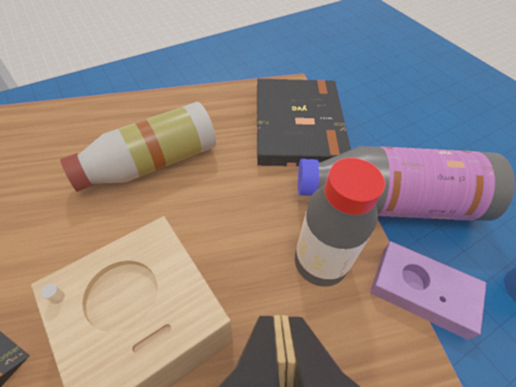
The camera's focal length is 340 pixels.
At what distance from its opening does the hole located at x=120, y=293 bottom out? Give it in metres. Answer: 0.006
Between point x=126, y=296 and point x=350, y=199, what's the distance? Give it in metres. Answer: 0.140
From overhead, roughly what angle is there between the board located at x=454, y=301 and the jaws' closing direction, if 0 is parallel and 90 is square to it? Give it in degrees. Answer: 26
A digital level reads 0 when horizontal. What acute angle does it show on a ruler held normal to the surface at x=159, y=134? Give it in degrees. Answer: 60
